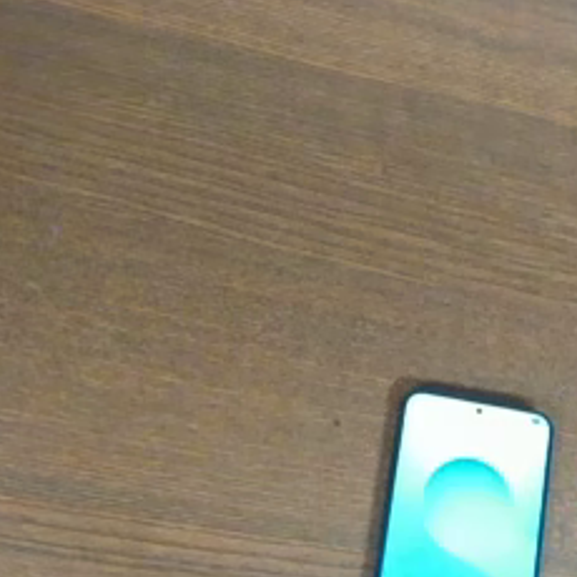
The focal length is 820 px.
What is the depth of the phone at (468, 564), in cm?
39.1
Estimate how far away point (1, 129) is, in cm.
40.8
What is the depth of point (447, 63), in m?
0.447
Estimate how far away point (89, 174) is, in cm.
40.8
